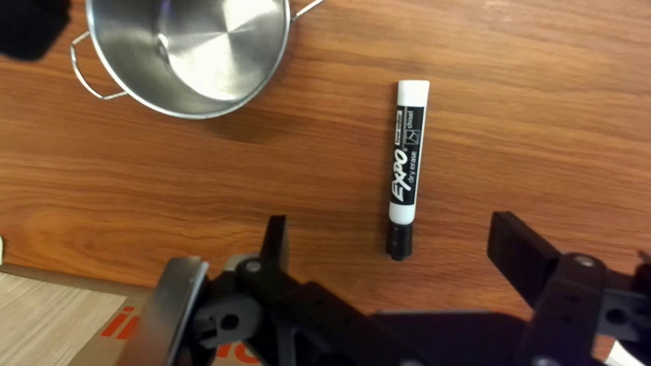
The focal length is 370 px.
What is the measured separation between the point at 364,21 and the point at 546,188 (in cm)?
16.7

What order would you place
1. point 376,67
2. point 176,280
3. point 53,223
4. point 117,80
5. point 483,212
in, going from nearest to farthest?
point 176,280
point 117,80
point 376,67
point 483,212
point 53,223

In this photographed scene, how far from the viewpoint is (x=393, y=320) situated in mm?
89

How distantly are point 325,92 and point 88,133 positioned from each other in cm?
17.0

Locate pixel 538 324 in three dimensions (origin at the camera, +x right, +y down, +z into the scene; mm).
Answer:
(46, 31, 81)

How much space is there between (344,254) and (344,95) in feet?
0.380

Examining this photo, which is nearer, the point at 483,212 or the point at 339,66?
the point at 339,66

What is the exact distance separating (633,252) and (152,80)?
33.9cm

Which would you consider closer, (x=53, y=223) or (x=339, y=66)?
(x=339, y=66)

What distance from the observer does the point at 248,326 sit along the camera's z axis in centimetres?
11.6

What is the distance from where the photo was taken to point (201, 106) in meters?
0.215

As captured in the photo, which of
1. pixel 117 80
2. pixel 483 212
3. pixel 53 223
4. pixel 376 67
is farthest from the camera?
pixel 53 223

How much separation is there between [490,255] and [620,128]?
0.524 ft

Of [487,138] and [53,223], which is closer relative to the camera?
[487,138]

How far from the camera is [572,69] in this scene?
0.235m

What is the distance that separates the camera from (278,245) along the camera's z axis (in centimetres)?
12.8

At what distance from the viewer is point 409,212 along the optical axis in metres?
0.253

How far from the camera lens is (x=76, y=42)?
0.246 metres

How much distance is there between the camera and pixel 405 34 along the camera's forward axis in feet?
0.774

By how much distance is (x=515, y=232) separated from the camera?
0.141m

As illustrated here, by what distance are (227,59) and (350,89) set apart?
8.3 centimetres

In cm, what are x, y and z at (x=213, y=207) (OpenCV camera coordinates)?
(-8.2, 1.7, 27.4)

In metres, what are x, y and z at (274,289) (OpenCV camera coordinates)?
(-0.013, 0.028, 0.100)
